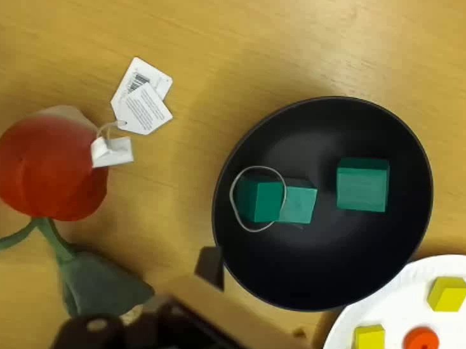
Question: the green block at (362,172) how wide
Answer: 1.6 inches

